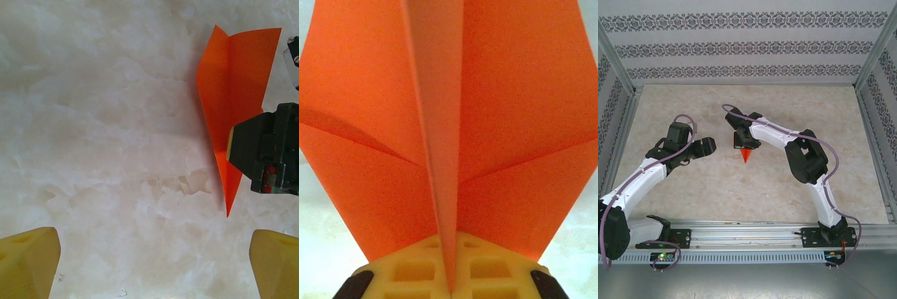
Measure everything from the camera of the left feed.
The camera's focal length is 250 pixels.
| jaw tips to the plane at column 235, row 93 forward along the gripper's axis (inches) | 8.6 |
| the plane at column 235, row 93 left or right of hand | right |
